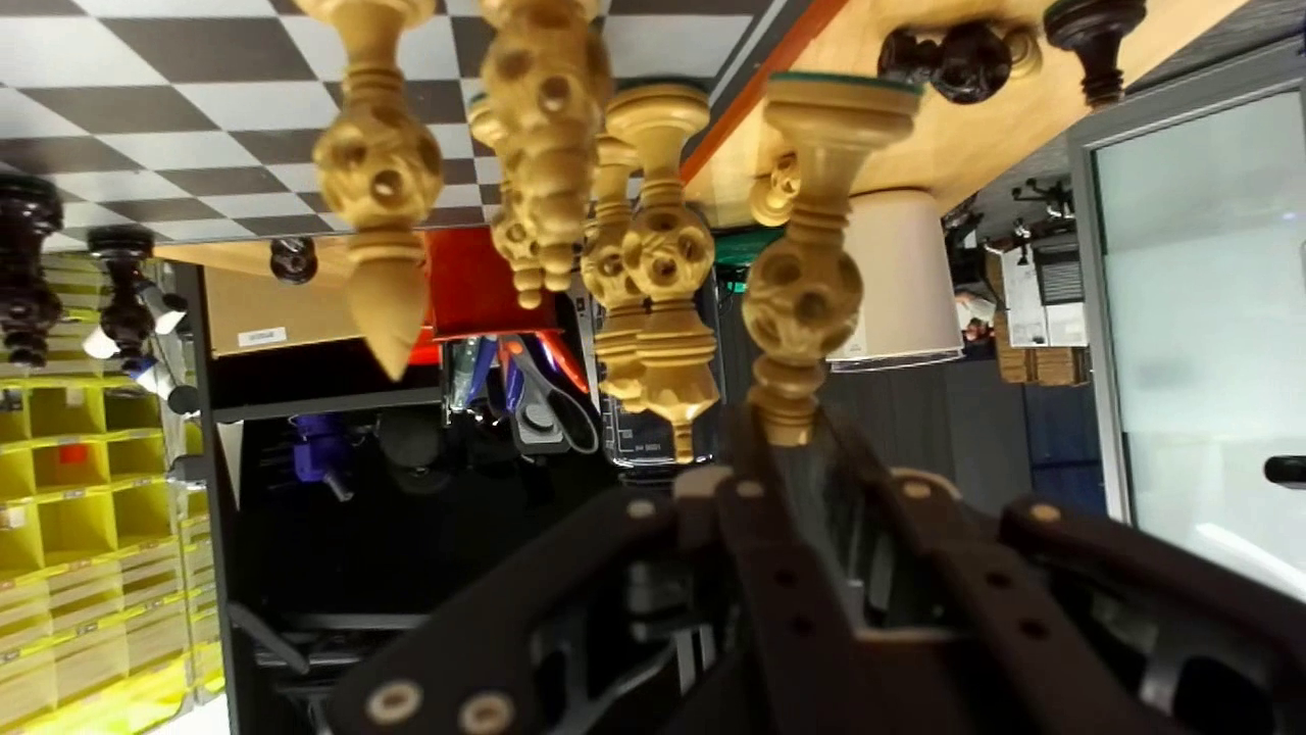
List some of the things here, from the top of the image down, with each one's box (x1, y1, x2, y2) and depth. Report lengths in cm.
1. checkered chess board: [0, 0, 805, 250]; 23.5 cm
2. dark brown chess piece: [877, 21, 1037, 104]; 26.3 cm
3. dark brown chess piece: [88, 227, 154, 374]; 36.5 cm
4. red box: [419, 227, 557, 344]; 46.2 cm
5. dark brown chess piece: [269, 237, 318, 285]; 47.0 cm
6. yellow storage rack: [0, 257, 222, 735]; 354.1 cm
7. cardboard box: [204, 268, 361, 357]; 136.0 cm
8. cardboard box: [1033, 347, 1090, 386]; 485.9 cm
9. red box: [57, 444, 89, 464]; 338.7 cm

